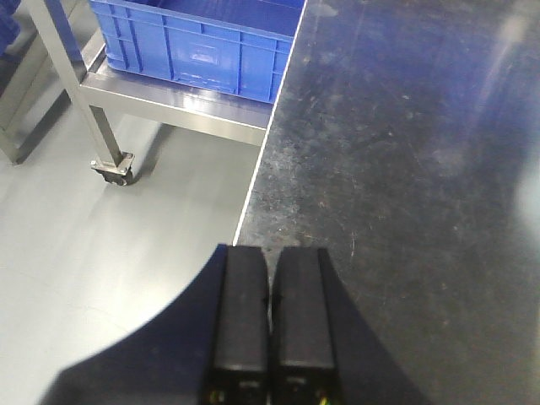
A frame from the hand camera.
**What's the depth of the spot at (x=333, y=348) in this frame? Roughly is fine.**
8 cm or so.

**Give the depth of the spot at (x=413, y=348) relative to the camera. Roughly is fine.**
About 23 cm.

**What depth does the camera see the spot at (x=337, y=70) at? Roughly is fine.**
Maybe 34 cm.

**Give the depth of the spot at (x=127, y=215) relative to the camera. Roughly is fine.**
The spot at (x=127, y=215) sits about 116 cm away.

